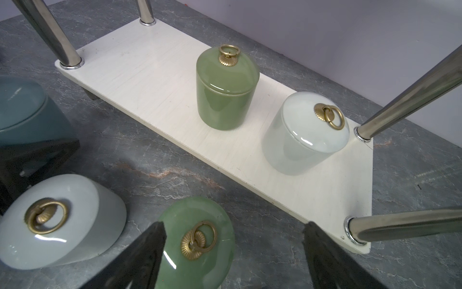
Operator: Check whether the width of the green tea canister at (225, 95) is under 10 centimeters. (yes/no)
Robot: yes
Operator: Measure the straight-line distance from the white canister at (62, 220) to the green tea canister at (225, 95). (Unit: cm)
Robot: 18.0 centimeters
